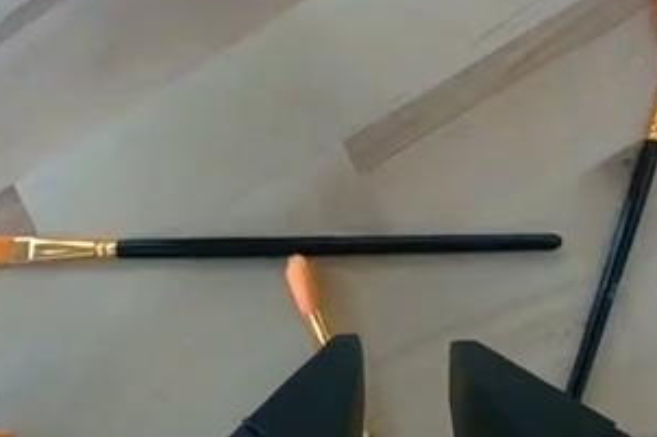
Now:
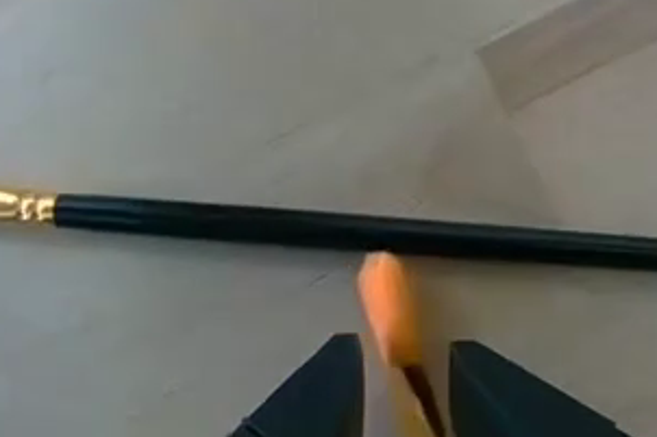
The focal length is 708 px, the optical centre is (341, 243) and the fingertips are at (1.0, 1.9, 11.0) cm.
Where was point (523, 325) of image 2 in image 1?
[377, 290]
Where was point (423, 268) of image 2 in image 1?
[320, 262]
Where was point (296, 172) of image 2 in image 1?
[249, 216]
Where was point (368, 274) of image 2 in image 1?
[291, 269]
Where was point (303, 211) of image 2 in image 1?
[257, 238]
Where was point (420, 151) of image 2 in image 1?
[317, 198]
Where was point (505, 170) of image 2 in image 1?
[361, 205]
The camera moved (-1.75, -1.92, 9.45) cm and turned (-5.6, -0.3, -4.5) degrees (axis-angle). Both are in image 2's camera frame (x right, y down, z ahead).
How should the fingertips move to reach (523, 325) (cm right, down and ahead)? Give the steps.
In image 1: (377, 290)
Lens distortion: small
Without the rotation = (377, 290) rotated by (5.6, 0.3, 4.5) degrees = (380, 224)
Parallax in x = 380 - 523 = -143 px
Pixels from centre = 380 - 341 = 39 px
Depth = (focal length · move right - pixels from centre · move ahead) / parallax = (708 · (-1.75) - 39 · 9.45) / (-143) = (-1239 - 368.55) / (-143) = -1607.55 / (-143) = 11.2 cm
Right of the camera = (x - centre x) · depth / focal length = (523 - 341) · 11.2 / 708 = 2.9 cm
Down from the camera = (y - centre y) · depth / focal length = (325 - 243) · 11.2 / 708 = 1.3 cm
Offset = (right, down, depth) - fingertips = (2.9, 1.3, 11.2) - (1.0, 1.9, 11.0) = (1.9, -0.6, 0.2) cm
Would closing now pinch that exact spot? maybe
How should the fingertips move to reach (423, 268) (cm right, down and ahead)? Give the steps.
In image 1: (320, 262)
Lens distortion: small
Without the rotation = (320, 262) rotated by (5.6, 0.3, 4.5) degrees = (325, 191)
Parallax in x = 325 - 423 = -98 px
Pixels from centre = 325 - 341 = -16 px
Depth = (focal length · move right - pixels from centre · move ahead) / parallax = (708 · (-1.75) - (-16) · 9.45) / (-98) = (-1239 - (-151.2)) / (-98) = -1087.8 / (-98) = 11.1 cm
Right of the camera = (x - centre x) · depth / focal length = (423 - 341) · 11.1 / 708 = 1.3 cm
Down from the camera = (y - centre y) · depth / focal length = (268 - 243) · 11.1 / 708 = 0.4 cm
Offset = (right, down, depth) - fingertips = (1.3, 0.4, 11.1) - (1.0, 1.9, 11.0) = (0.3, -1.5, 0.1) cm
Would closing now pinch that exact spot? maybe
